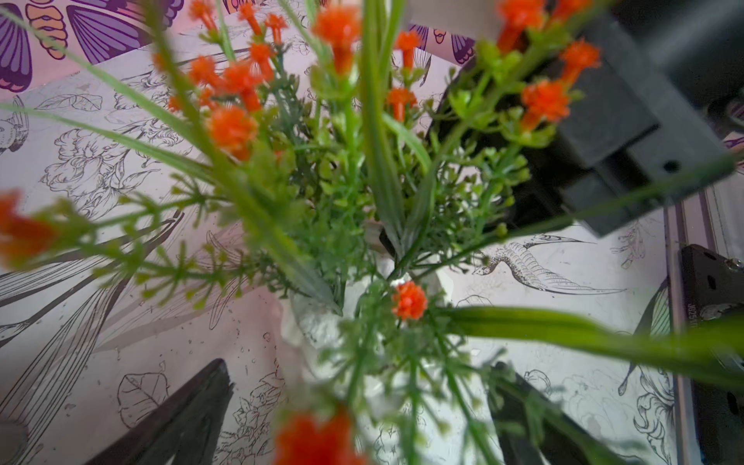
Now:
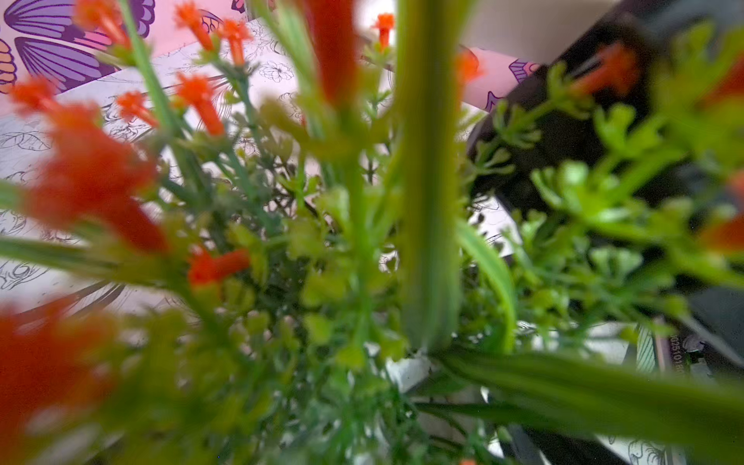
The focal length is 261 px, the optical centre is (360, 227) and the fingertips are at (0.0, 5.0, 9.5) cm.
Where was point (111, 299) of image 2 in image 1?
[161, 241]
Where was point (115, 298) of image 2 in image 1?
[164, 240]
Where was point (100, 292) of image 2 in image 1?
[147, 237]
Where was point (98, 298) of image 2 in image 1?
[150, 239]
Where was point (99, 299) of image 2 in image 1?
[151, 240]
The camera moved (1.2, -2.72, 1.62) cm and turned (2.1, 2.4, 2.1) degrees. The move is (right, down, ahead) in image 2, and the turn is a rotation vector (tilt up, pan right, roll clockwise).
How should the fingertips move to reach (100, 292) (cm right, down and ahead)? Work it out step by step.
In image 1: (147, 237)
Lens distortion: small, but non-square pixels can throw off triangulation
Depth by eye ≈ 20.6 cm
Right of the camera ≈ -20.5 cm
Down from the camera ≈ 4.8 cm
Offset = (right, down, depth) - fingertips = (-20.5, 4.8, 20.6) - (0.0, 5.0, 9.5) = (-20.5, -0.2, 11.1) cm
Is that point where the fingertips would close? no
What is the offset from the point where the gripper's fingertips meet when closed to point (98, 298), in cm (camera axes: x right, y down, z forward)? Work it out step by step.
In image 1: (150, 239)
Lens distortion: small, but non-square pixels can throw off triangulation
Depth by eye ≈ 20.3 cm
Right of the camera ≈ -20.3 cm
Down from the camera ≈ 5.2 cm
Offset = (right, down, depth) - fingertips = (-20.3, 5.2, 20.3) - (0.0, 5.0, 9.5) = (-20.3, 0.2, 10.8) cm
Is that point where the fingertips would close? no
